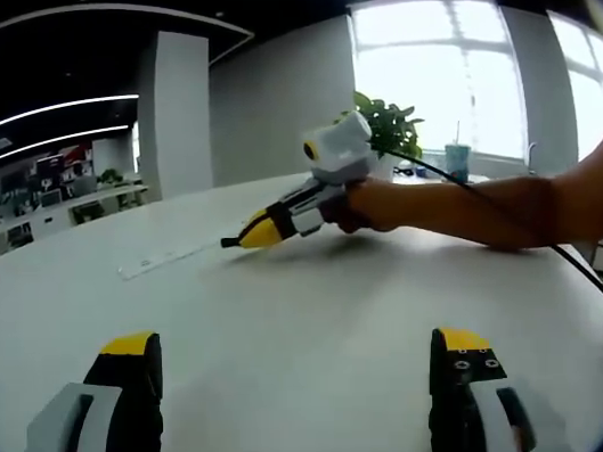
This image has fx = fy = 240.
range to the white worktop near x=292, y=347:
0.16 m
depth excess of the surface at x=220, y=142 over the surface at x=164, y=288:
3.10 m
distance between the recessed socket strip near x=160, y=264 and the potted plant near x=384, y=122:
0.83 m
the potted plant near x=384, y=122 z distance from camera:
0.79 m
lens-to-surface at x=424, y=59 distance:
1.68 m
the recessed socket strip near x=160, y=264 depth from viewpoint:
0.29 m
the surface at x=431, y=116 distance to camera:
1.86 m
